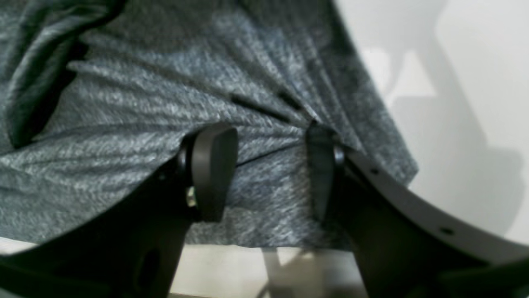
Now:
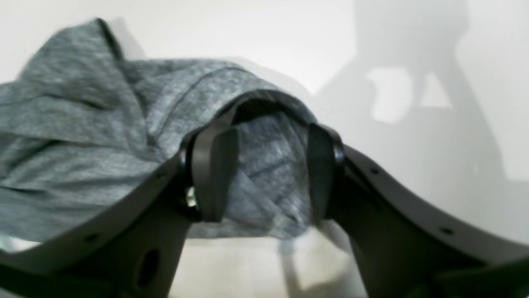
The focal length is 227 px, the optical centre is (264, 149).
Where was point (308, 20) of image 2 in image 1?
out of view
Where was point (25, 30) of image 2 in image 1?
out of view
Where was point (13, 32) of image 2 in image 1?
out of view
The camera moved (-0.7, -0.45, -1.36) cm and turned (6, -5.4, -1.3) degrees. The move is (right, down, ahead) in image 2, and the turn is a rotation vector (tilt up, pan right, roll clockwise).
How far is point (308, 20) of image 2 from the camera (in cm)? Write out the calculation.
In image 1: out of view, so can't triangulate
Depth ≈ 15.1 cm
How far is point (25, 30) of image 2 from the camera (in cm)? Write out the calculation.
In image 1: out of view, so can't triangulate
Depth ≈ 19.6 cm
